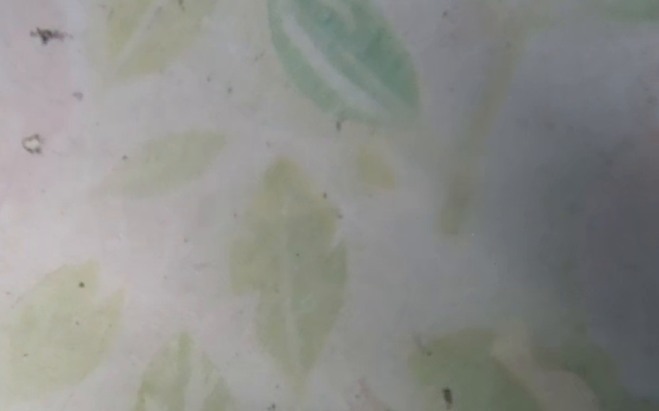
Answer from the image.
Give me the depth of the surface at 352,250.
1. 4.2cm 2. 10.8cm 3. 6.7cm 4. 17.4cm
2.
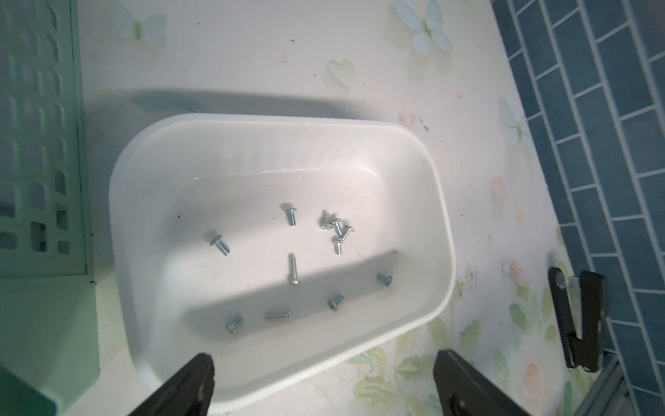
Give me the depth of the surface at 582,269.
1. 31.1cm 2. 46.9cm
2.
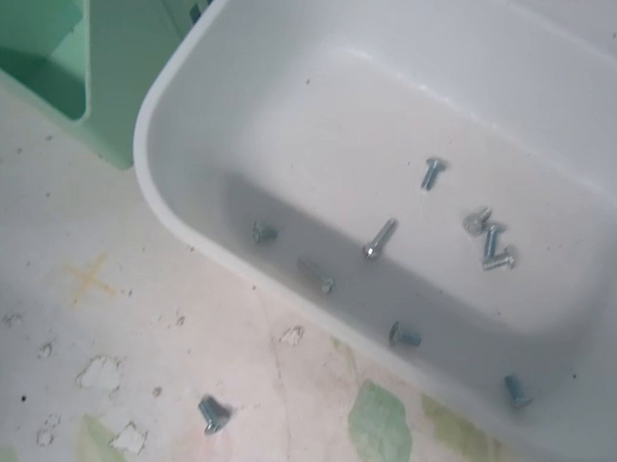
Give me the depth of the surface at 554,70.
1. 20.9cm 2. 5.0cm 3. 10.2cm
1.
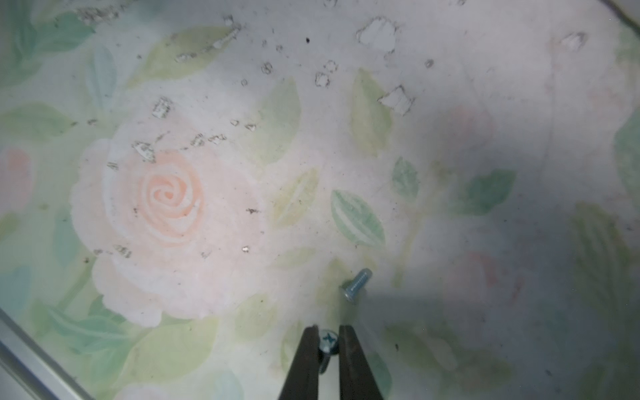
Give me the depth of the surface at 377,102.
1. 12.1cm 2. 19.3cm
1.
